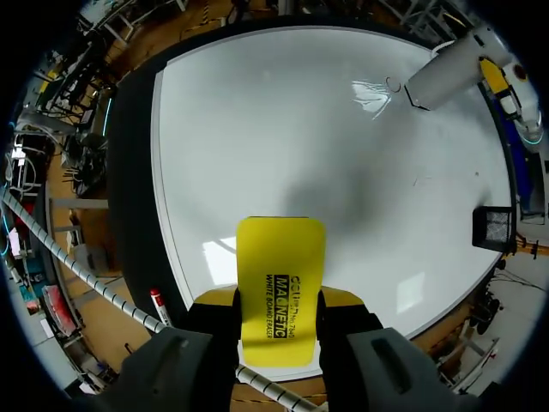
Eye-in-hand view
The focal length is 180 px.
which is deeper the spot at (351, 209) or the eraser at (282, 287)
The spot at (351, 209).
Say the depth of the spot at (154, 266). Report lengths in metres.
0.205 metres.
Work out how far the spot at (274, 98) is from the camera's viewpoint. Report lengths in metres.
0.196 metres.
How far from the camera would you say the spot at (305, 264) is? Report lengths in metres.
0.092 metres.
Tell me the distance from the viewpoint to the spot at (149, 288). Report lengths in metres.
0.208 metres.
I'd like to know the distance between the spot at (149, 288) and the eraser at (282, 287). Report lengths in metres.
0.248 metres.
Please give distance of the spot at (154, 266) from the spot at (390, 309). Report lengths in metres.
0.346 metres.
